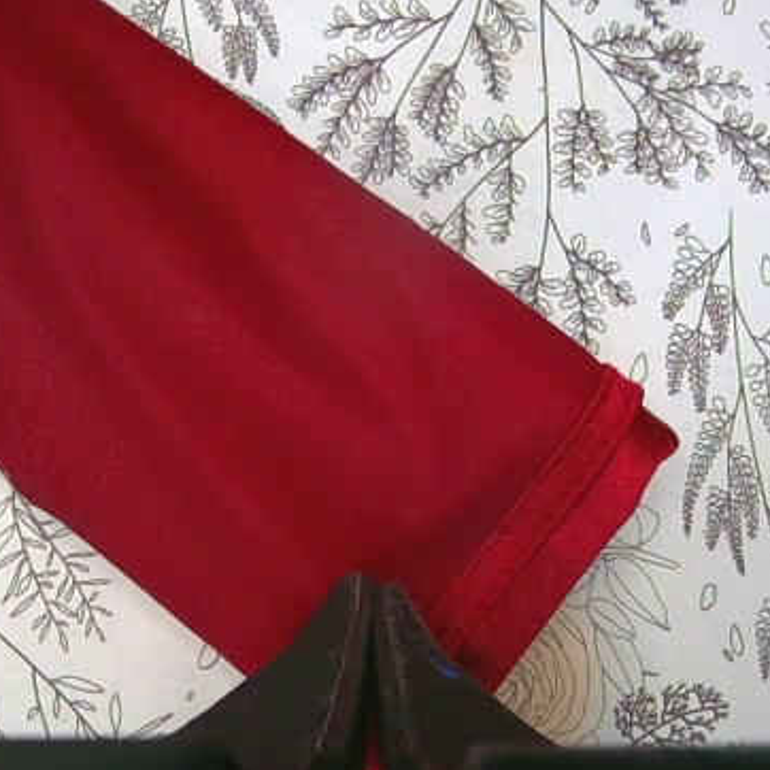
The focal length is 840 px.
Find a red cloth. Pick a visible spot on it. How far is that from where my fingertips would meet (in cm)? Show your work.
Where the fingertips would meet: at (371, 600), depth ≈ 14.9 cm
Red cloth: at (209, 352), depth ≈ 14.8 cm
Forward = object depth - fingertip depth = 14.8 - 14.9 = -0.1 cm
Right of the fingertips ≈ -2.9 cm
Down from the fingertips ≈ -4.4 cm
Distance = sqrt(forward^2 + right^2 + down^2) = sqrt((-0.1)^2 + (-2.9)^2 + (-4.4)^2) = 5.3 cm
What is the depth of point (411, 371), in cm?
14.9
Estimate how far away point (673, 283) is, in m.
0.173
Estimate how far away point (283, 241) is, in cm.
15.1
